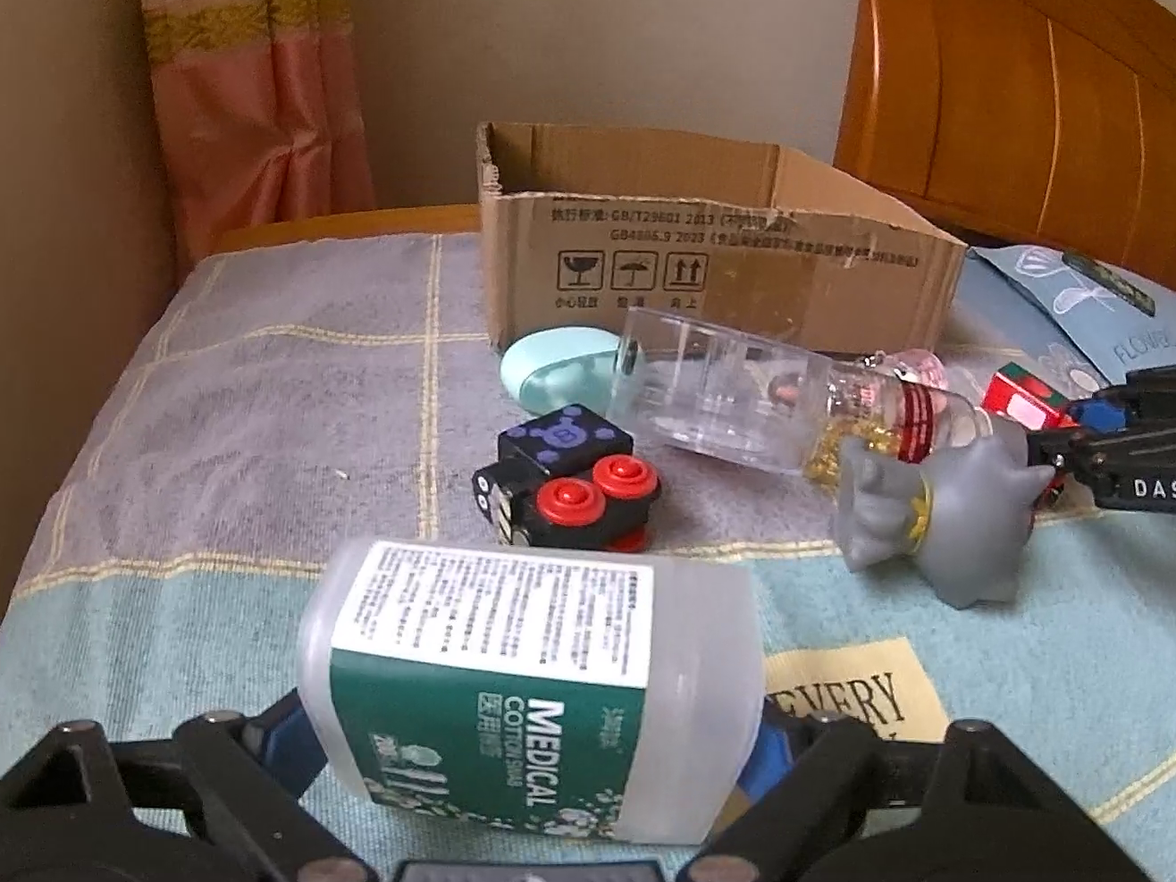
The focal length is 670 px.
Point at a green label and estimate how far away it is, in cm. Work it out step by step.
Location: (488, 678)
Opposite edges: (330, 673), (643, 704)
Apparent size = sqrt((643 - 330)^2 + (704 - 673)^2) = 315 px
True size: about 5.3 cm
Distance from the camera = focal length * true size / apparent size = 670 * 5.3 / 315 = 11.3 cm
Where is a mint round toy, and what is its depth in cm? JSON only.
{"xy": [547, 367], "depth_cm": 26.0}
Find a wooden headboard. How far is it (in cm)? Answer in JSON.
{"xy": [1024, 97], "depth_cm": 63.9}
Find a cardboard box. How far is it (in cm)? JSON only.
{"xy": [597, 222], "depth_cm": 26.0}
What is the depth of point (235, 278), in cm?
37.1
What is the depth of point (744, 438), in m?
0.22
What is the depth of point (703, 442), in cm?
22.3
